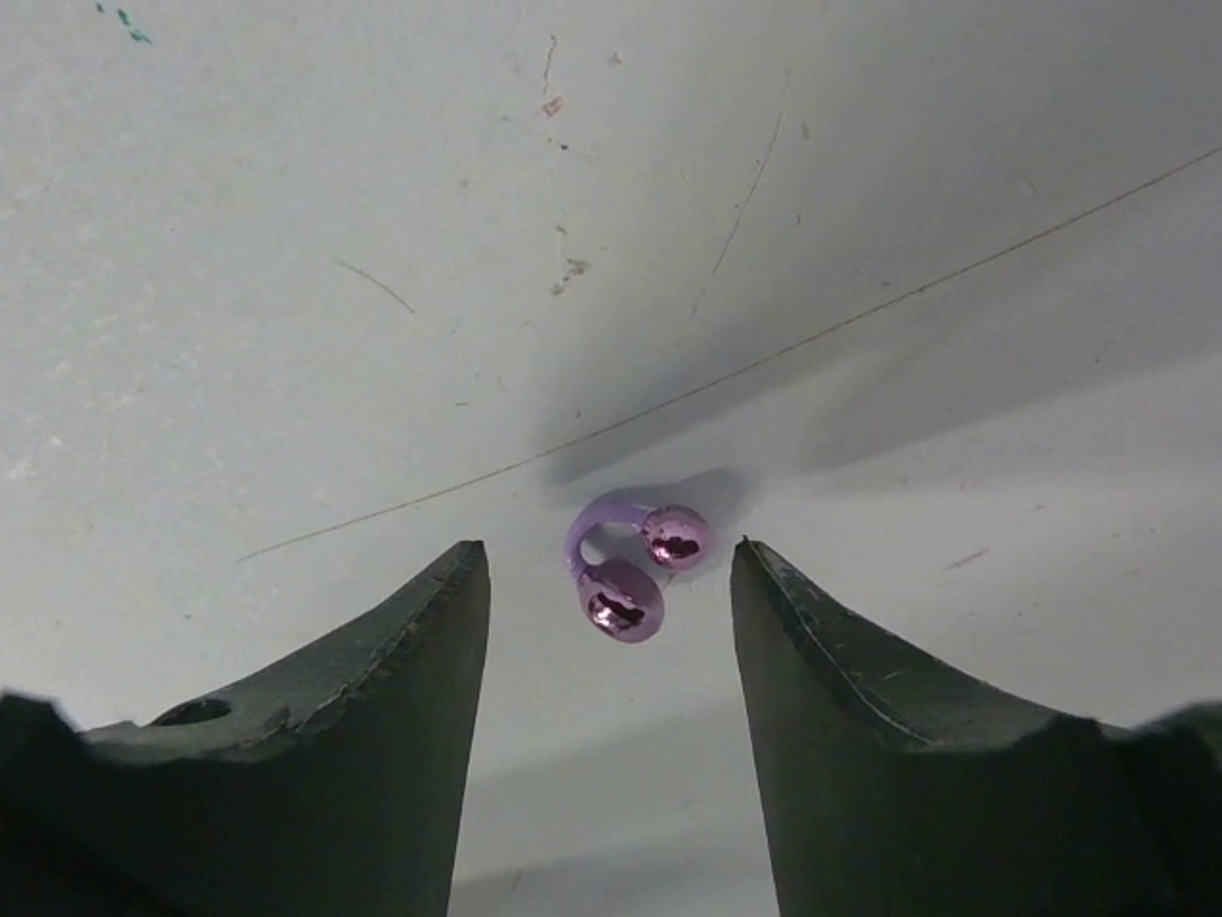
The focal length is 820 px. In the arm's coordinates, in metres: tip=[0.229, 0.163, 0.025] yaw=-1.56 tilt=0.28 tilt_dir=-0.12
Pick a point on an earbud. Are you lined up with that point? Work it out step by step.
Earbud: pixel (619, 593)
Where the gripper would land: (606, 506)
Gap right in the image ≈ 0.003 m
Gap up in the image ≈ -0.013 m
Image right, in the arm's axes = (cos(yaw), sin(yaw)) = (cos(-1.56), sin(-1.56)) = (0.011, -1.000)
Image up, in the arm's axes = (-sin(yaw), cos(yaw)) = (1.000, 0.011)
Move = gap right × image right + gap up × image up = 0.003 × (0.011, -1.000) + (-0.013) × (1.000, 0.011) = (-0.013, -0.003) m
Goal = tip + move = (0.229, 0.163) + (-0.013, -0.003) = (0.216, 0.160) m
Length of the move = √((-0.013)² + (-0.003)²) = 0.013 m
Lined up (within 0.02 m)? 0.013 < 0.02, so yes
